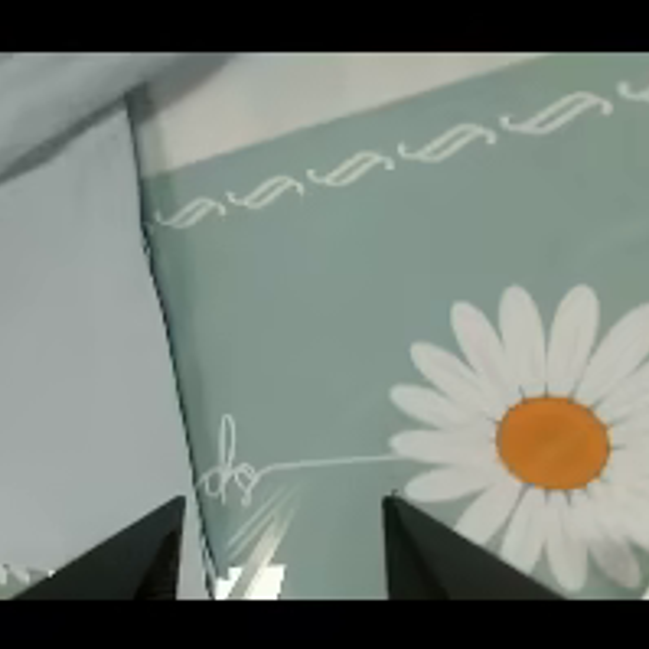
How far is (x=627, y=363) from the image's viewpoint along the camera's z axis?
0.258 metres

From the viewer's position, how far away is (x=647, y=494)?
0.266 m

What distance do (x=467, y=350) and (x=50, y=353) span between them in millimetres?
199

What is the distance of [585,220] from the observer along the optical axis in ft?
0.826

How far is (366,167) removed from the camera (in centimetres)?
27.3

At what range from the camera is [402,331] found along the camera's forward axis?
0.284 metres

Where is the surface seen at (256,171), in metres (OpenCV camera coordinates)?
(-0.026, -0.059, 0.289)

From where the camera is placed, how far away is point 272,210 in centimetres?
29.1

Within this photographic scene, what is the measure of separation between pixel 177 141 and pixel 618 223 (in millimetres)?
165

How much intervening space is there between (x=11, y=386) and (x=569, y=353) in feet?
0.867

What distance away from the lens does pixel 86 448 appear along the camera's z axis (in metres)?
0.359

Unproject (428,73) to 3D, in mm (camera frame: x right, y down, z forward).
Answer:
(35, -84, 258)

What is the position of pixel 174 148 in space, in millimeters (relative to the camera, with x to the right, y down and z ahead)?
(-60, -70, 299)

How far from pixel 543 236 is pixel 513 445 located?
76mm

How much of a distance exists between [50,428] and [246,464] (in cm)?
11.1

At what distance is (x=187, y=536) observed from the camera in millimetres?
340

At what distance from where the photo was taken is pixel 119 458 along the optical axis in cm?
35.2

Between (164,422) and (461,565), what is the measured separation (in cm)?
21.3
